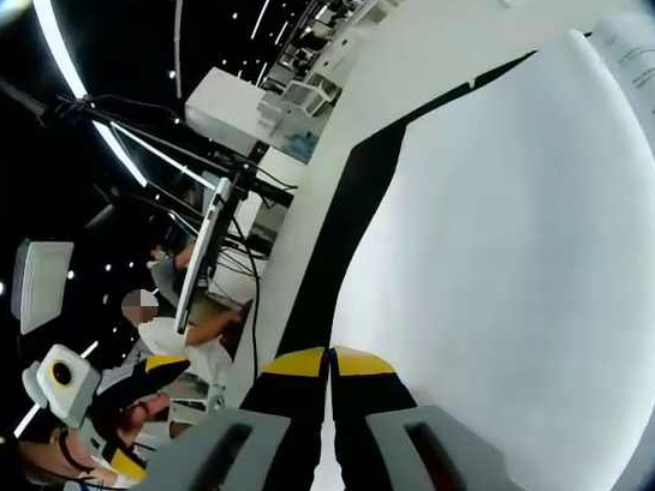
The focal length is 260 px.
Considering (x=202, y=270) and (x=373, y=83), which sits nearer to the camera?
(x=373, y=83)

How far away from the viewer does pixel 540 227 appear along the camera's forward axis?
0.233ft

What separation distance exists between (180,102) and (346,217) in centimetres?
484.4

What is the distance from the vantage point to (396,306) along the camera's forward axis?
132mm

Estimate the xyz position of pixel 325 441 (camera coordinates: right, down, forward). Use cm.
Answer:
(-0.1, 12.1, 12.3)

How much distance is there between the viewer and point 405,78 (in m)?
0.246

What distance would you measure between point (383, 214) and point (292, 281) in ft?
0.497

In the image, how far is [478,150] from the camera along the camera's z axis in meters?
0.115

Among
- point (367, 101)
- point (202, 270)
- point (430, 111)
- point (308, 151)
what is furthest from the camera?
point (308, 151)

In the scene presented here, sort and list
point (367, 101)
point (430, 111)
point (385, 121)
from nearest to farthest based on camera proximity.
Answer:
point (430, 111)
point (385, 121)
point (367, 101)

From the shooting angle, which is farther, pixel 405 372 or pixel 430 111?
pixel 430 111

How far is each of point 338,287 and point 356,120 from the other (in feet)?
0.847

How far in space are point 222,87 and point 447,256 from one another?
490.1 centimetres

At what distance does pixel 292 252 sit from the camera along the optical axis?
1.087ft

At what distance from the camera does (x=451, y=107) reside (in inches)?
5.89

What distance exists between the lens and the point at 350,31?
1708mm

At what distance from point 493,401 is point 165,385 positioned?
24.0 cm

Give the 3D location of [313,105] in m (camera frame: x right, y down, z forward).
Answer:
(-0.175, -1.749, 2.817)

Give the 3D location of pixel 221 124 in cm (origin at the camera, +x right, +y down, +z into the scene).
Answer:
(-180.1, -206.4, 370.9)

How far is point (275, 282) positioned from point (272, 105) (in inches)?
139.13

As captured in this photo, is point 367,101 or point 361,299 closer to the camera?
point 361,299

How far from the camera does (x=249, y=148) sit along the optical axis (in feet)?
13.645

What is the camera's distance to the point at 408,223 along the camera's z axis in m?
0.152
